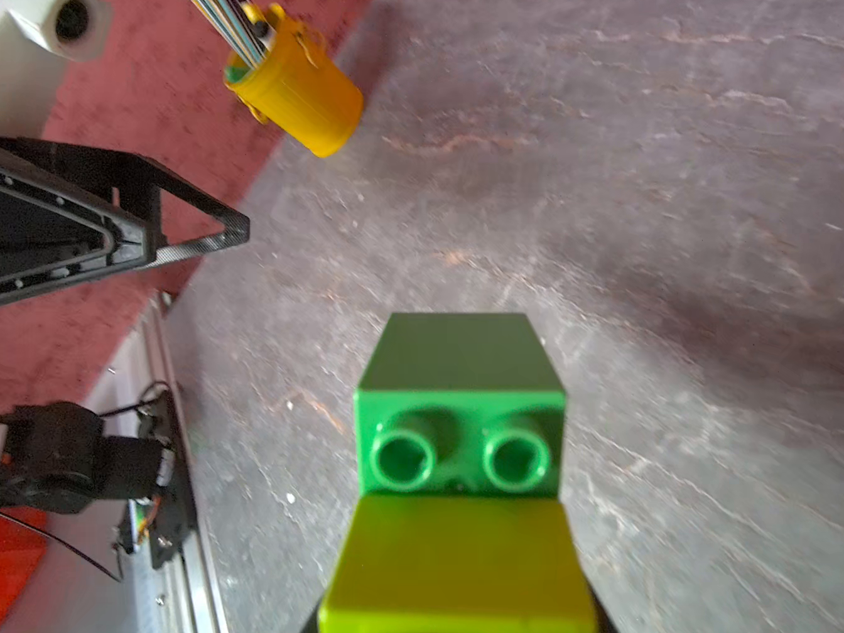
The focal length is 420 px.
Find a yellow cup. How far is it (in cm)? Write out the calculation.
Position in the image: (306, 98)
Endpoints: (274, 121), (325, 48)
Size in the image = √((325 − 274)² + (121 − 48)²) = 89 px
True size ≈ 9.2 cm
Depth = focal length × true size / size in the image = 420 × 9.2 / 89 = 43.4 cm
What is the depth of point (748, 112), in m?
0.254
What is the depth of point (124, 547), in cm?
49.1
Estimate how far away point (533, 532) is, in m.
0.062
